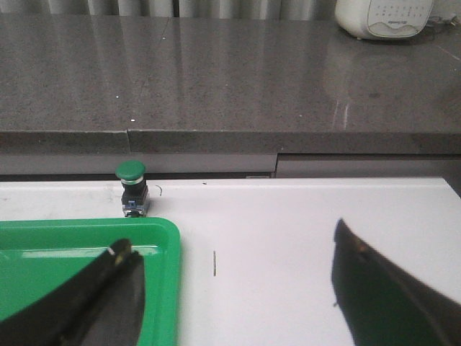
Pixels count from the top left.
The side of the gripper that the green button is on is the left.
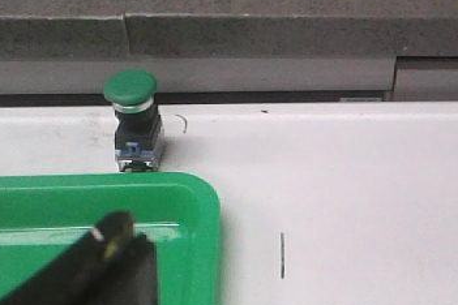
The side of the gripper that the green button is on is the left.
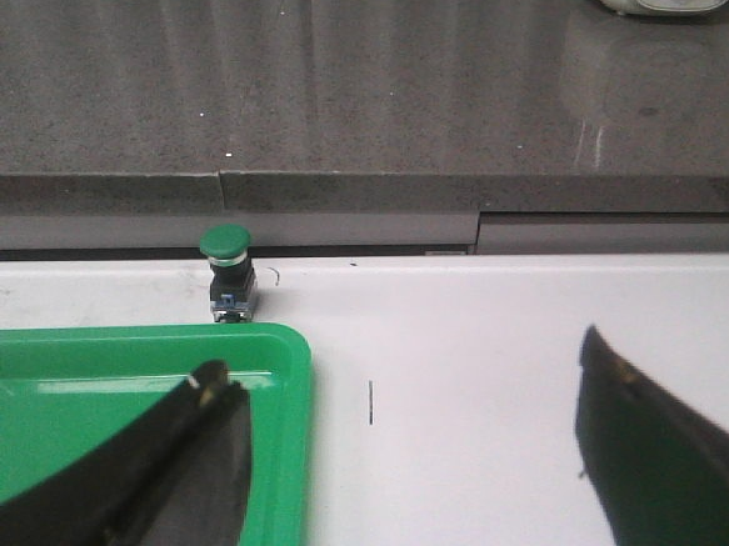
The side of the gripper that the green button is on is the left.
